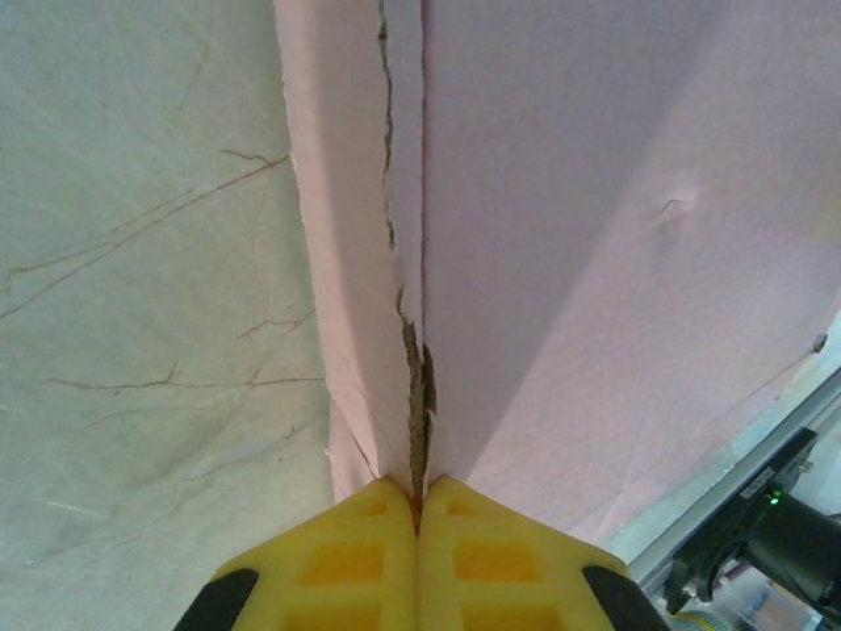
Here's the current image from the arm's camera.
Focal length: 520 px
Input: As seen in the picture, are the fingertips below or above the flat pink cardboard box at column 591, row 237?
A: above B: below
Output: B
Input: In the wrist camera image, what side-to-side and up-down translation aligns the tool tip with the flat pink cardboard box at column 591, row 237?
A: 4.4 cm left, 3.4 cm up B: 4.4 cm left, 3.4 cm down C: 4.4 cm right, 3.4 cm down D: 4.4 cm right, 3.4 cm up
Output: D
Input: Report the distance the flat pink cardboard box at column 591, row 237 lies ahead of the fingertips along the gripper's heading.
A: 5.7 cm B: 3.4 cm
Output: A
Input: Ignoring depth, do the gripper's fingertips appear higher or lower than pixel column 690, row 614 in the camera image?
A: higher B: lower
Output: A
